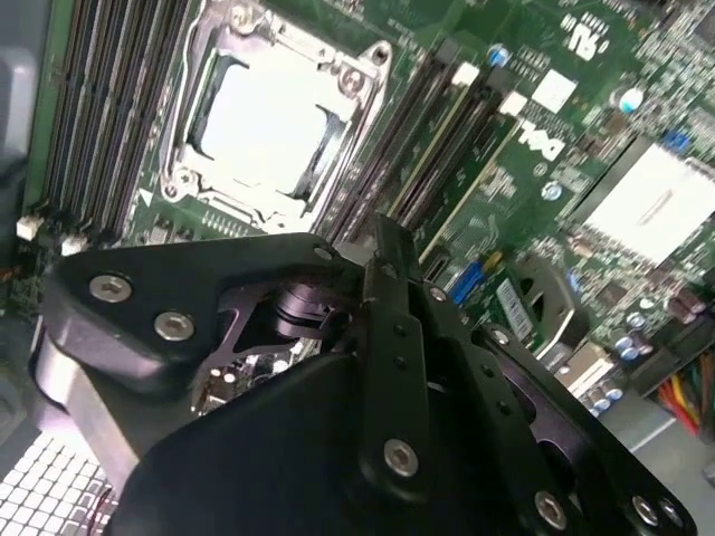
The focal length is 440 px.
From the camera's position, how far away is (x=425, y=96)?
6.88 inches

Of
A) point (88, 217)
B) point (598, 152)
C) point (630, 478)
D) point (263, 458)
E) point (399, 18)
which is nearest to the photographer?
point (263, 458)

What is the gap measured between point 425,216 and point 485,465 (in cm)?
13.1

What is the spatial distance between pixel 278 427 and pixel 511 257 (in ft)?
0.551

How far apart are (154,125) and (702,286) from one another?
0.265 m

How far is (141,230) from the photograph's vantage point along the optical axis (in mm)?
213

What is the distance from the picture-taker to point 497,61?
6.46 inches

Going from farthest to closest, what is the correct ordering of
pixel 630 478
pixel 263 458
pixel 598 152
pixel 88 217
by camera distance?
1. pixel 88 217
2. pixel 598 152
3. pixel 630 478
4. pixel 263 458

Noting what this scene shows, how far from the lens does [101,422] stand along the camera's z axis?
6.6 cm

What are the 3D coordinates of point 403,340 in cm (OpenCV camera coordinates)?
(1.0, 1.6, 9.4)

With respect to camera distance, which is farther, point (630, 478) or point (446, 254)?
point (446, 254)

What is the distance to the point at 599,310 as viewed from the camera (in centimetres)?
22.4

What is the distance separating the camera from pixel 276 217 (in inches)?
7.90

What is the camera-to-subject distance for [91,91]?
0.584 ft

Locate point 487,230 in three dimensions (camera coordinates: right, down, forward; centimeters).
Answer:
(6.1, -1.6, 20.4)

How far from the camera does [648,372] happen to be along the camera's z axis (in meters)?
0.221

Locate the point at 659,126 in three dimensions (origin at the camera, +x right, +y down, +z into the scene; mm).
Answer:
(124, -56, 178)

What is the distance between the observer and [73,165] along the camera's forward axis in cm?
19.3

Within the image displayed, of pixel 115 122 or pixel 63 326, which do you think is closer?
pixel 63 326

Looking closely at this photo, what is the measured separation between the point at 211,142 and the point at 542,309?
5.76 inches

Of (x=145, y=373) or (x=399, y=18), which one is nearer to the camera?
(x=145, y=373)

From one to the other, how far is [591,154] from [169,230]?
0.192 metres

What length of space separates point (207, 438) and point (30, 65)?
0.189 m
